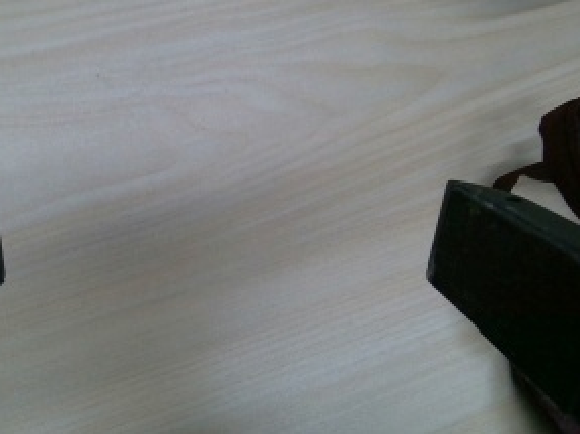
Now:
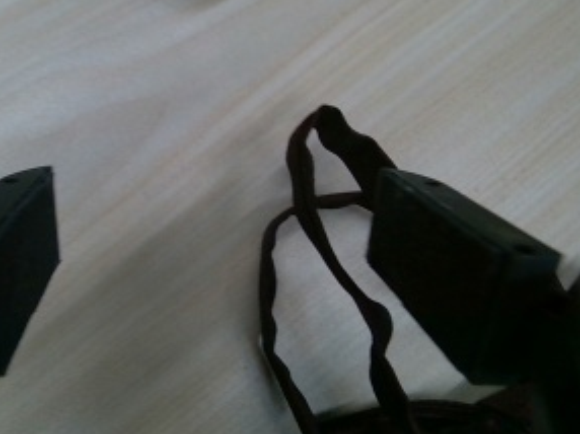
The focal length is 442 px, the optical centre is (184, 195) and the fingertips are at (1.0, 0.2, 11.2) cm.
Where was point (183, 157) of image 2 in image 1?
[446, 113]
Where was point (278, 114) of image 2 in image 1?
[517, 107]
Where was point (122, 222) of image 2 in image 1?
[395, 143]
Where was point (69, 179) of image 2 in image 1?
[363, 104]
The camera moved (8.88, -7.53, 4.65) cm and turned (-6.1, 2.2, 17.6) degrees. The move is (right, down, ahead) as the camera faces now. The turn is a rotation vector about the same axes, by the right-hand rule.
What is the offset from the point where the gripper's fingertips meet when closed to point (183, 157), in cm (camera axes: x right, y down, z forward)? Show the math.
Same point in image 1: (446, 113)
Lens distortion: small
With the camera's turn undone = (446, 113) rotated by (6.1, -2.2, -17.6) degrees = (388, -9)
Shift in x = 388 - 183 = 205 px
Pixels from centre = 388 - 184 = 204 px
Depth = (focal length * move right - pixels from centre * move ahead) / shift = (442 * 8.88 - 204 * 4.65) / 205 = (3924.96 - 948.6) / 205 = 2976.36 / 205 = 14.5 cm
Right of the camera = (x - centre x) * depth / focal length = (183 - 184) * 14.5 / 442 = 0.0 cm
Down from the camera = (y - centre y) * depth / focal length = (157 - 195) * 14.5 / 442 = -1.2 cm
Offset = (right, down, depth) - fingertips = (0.0, -1.2, 14.5) - (1.0, 0.2, 11.2) = (-1.0, -1.4, 3.3) cm
If I closed now, would that point be between the fingertips? no
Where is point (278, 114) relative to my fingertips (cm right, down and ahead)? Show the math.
Same point in image 1: (517, 107)
Lens distortion: small
With the camera's turn undone = (517, 107) rotated by (6.1, -2.2, -17.6) degrees = (454, -36)
Shift in x = 454 - 278 = 176 px
Pixels from centre = 454 - 184 = 270 px
Depth = (focal length * move right - pixels from centre * move ahead) / shift = (442 * 8.88 - 270 * 4.65) / 176 = (3924.96 - 1255.5) / 176 = 2669.46 / 176 = 15.2 cm
Right of the camera = (x - centre x) * depth / focal length = (278 - 184) * 15.2 / 442 = 3.2 cm
Down from the camera = (y - centre y) * depth / focal length = (114 - 195) * 15.2 / 442 = -2.8 cm
Offset = (right, down, depth) - fingertips = (3.2, -2.8, 15.2) - (1.0, 0.2, 11.2) = (2.2, -3.0, 4.0) cm
If I closed now, would that point be between the fingertips? no
